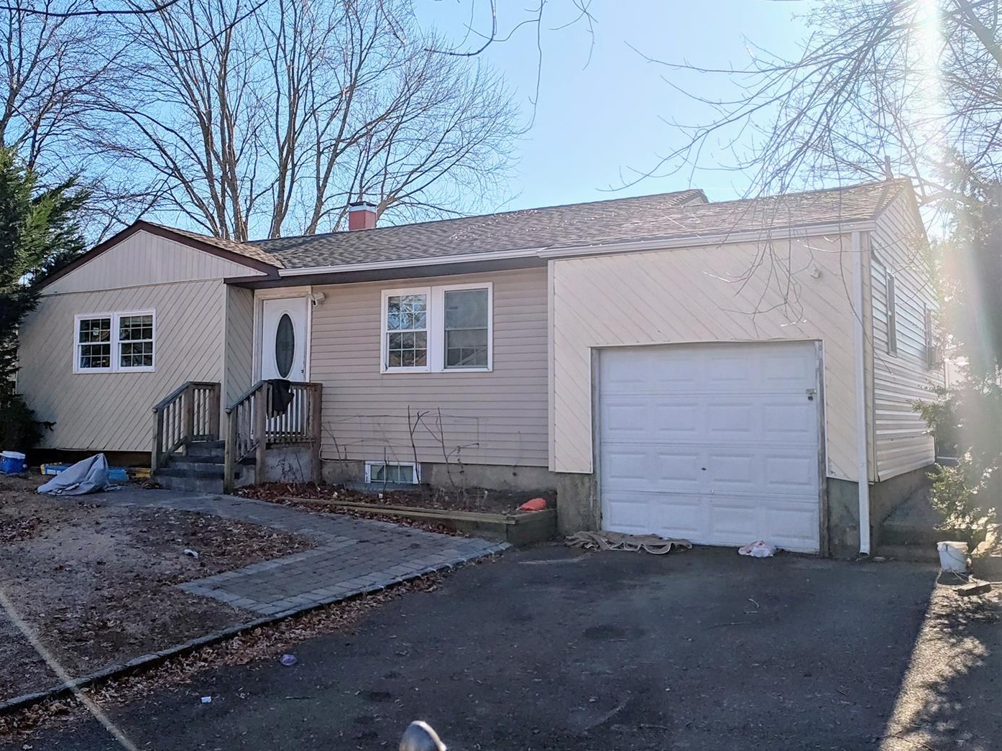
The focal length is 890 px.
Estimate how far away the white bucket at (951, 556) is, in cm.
840.6
